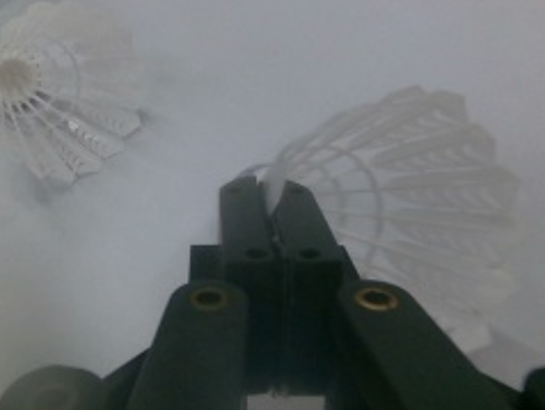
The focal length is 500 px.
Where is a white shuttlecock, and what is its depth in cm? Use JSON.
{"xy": [60, 72], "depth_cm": 20.5}
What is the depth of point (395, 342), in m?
0.063
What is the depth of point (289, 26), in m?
0.230
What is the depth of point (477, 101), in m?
0.183
